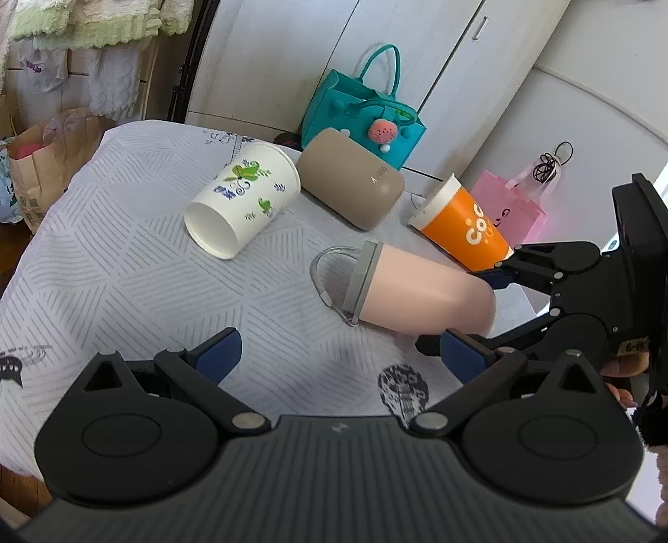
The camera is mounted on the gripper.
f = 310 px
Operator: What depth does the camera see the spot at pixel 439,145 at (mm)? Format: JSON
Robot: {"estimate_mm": 1074}
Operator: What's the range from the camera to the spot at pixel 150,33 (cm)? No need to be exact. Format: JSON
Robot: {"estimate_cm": 40}
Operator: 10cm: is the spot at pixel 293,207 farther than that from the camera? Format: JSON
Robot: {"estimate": true}
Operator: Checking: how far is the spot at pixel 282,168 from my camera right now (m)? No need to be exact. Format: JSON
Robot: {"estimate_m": 0.24}
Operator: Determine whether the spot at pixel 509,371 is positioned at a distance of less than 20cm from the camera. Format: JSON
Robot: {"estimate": true}
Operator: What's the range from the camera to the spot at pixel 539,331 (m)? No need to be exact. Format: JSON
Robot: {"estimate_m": 0.16}
